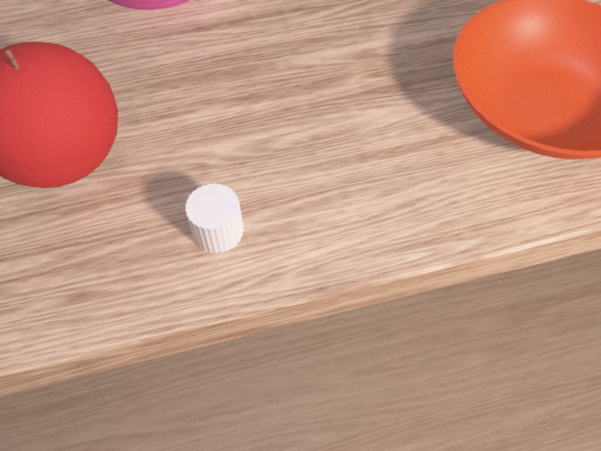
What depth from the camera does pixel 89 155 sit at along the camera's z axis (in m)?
0.325

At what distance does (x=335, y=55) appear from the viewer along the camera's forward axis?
1.342 feet

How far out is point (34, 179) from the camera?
12.64 inches

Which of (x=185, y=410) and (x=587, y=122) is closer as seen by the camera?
(x=587, y=122)

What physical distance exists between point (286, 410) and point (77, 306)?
65.2cm

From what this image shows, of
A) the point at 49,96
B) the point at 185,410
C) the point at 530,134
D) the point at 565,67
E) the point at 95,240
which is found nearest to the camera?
the point at 49,96

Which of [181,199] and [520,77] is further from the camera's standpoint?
[520,77]

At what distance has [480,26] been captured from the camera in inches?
15.14

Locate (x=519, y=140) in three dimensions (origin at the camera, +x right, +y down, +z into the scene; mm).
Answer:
(117, -45, 334)

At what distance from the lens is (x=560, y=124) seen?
1.229 ft

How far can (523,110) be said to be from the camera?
38.0 centimetres

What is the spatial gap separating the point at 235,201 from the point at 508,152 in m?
0.167

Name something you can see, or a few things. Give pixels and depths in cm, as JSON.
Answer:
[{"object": "cap", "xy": [215, 217], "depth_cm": 31.6}]

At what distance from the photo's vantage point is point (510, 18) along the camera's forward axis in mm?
393

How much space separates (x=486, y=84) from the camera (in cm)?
38.8

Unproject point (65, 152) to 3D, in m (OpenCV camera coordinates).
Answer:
(-0.118, -0.037, 0.314)

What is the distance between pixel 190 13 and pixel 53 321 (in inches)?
9.06

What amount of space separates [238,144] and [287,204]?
51 millimetres
